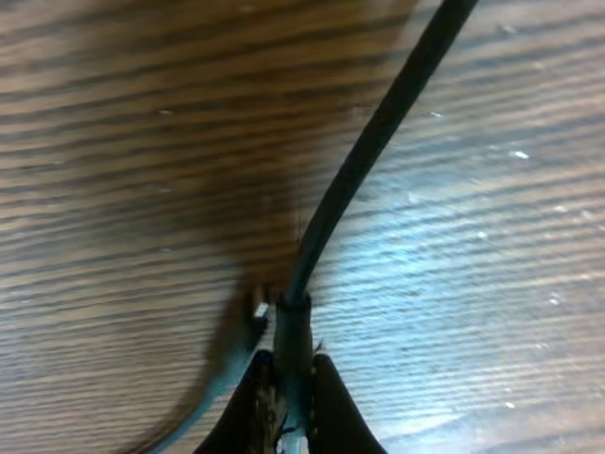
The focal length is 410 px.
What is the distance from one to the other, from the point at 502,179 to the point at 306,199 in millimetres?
42

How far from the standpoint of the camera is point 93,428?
0.138m

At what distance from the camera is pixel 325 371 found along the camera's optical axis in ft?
0.264

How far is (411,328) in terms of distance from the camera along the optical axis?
11.0 centimetres

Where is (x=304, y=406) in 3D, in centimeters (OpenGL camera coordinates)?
(0.0, -3.7, -8.5)

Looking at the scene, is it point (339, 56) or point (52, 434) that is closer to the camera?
point (339, 56)

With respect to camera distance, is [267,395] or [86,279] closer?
[267,395]

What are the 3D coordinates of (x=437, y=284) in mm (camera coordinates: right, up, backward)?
(34, -14, -102)

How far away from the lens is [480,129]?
0.270ft

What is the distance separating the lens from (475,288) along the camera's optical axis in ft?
0.336

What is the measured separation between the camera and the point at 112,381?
12.5 cm

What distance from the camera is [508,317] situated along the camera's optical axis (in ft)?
0.351

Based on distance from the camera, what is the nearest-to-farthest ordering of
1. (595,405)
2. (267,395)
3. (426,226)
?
(267,395) < (426,226) < (595,405)

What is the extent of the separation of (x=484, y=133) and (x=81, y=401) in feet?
0.462

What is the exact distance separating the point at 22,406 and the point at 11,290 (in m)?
0.051

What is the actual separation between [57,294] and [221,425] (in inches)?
2.85

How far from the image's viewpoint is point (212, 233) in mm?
97

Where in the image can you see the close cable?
(374, 139)
